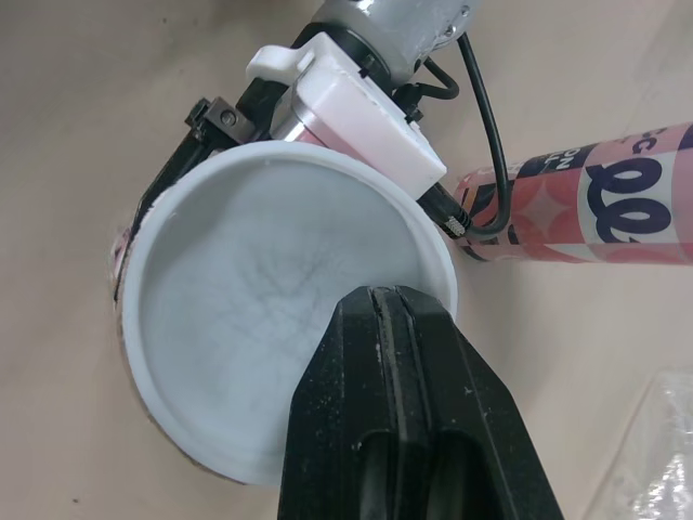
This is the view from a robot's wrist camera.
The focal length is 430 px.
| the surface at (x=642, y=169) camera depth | 6.7 inches. |
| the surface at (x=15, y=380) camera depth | 6.2 inches. |
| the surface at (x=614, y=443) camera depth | 14.6 inches. |
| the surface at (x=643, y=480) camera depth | 15.2 inches. |
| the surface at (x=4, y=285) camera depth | 6.1 inches. |
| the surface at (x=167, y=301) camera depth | 3.5 inches. |
